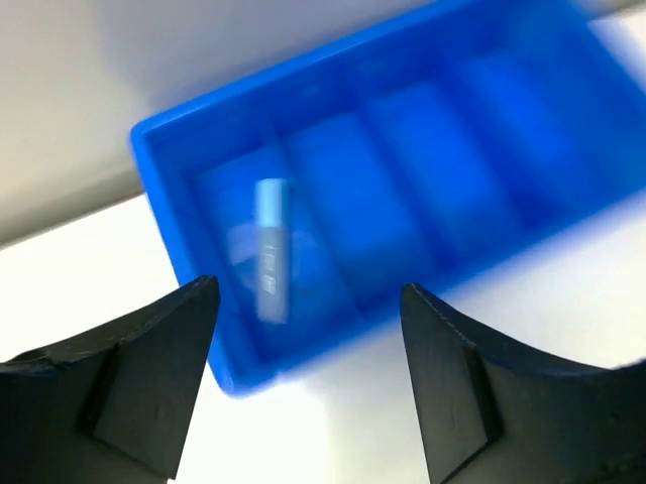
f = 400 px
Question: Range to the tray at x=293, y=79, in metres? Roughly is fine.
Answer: 0.30m

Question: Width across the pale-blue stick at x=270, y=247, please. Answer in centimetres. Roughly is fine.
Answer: 3cm

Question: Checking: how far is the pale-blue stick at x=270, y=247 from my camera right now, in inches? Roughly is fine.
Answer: 13in

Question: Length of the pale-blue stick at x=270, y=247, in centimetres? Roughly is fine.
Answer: 12cm

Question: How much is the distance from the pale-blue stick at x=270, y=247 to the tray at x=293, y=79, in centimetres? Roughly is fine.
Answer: 13cm

